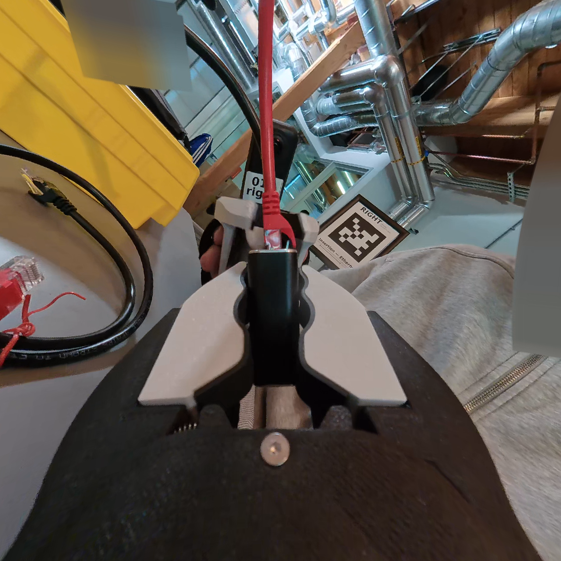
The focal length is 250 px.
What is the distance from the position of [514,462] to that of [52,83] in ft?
1.590

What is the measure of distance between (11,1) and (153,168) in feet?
0.424

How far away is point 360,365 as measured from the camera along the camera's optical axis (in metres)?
0.072

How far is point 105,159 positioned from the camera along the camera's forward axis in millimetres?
239

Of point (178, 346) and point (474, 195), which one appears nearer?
point (178, 346)

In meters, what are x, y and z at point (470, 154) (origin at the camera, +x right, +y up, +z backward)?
(2.330, 1.550, -3.036)

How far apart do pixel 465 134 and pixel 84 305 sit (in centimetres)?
346.2

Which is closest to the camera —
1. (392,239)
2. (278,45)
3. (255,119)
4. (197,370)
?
(197,370)

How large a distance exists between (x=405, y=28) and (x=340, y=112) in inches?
36.21

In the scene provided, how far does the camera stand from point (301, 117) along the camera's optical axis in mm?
3923

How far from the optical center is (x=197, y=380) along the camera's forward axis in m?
0.067

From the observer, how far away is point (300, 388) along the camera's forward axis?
3.06 inches

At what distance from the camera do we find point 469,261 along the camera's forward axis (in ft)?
1.100

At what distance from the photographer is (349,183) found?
4.227 m

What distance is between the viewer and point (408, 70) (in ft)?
9.344

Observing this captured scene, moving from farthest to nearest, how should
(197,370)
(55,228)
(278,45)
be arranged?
(278,45), (55,228), (197,370)

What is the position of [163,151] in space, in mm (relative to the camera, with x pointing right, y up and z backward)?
(-117, 129, -247)

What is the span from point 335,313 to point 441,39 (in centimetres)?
382.4

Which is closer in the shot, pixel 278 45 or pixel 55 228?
pixel 55 228

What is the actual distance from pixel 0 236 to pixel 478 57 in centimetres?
371.1

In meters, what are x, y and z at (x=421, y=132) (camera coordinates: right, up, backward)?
(1.684, 1.757, -2.944)

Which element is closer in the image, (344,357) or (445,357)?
(344,357)

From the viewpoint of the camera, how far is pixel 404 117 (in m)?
2.298
